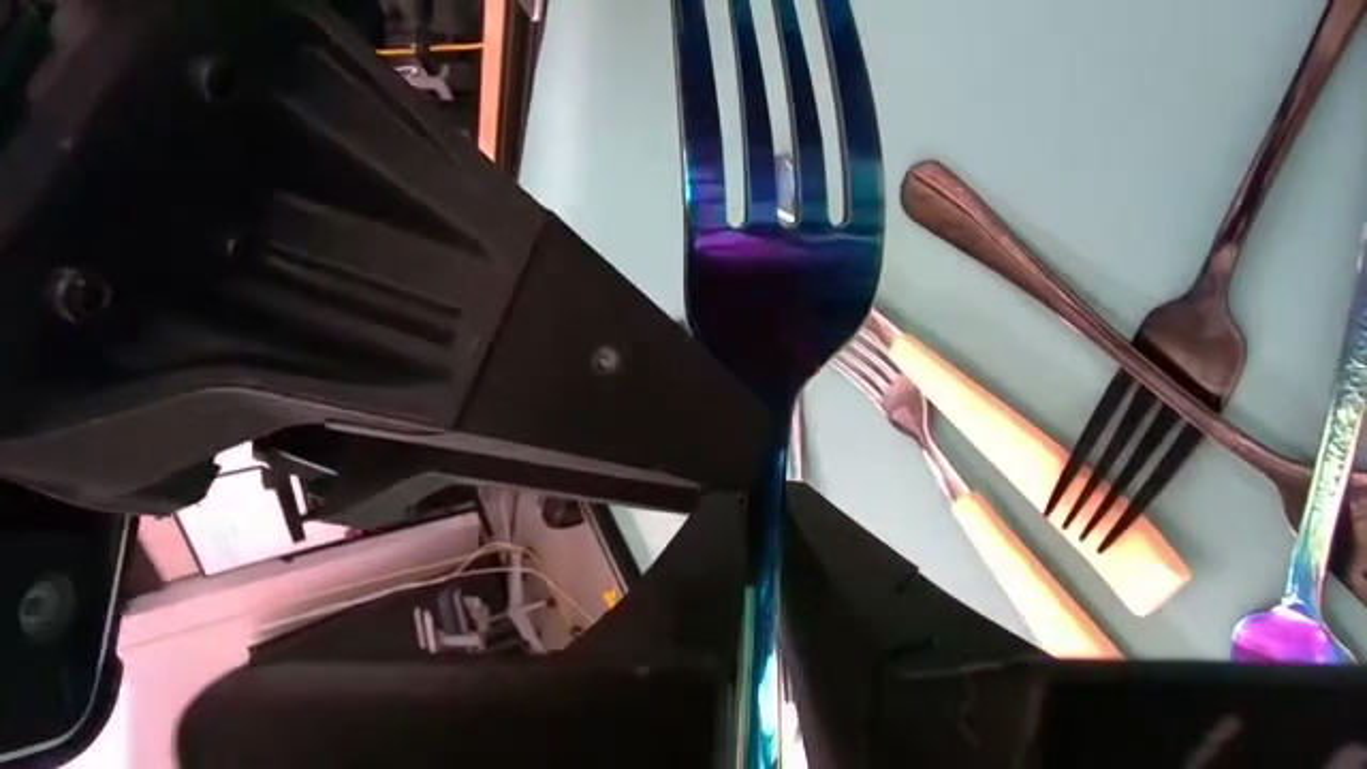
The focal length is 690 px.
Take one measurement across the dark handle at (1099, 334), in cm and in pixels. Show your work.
True size: about 13.5 cm
Edge pixels: (908, 175), (1281, 485)
Size in the image = sqrt((1281 - 908)^2 + (485 - 175)^2) = 485 px
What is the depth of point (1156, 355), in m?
0.176
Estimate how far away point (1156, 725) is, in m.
0.036
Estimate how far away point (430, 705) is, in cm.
3.5
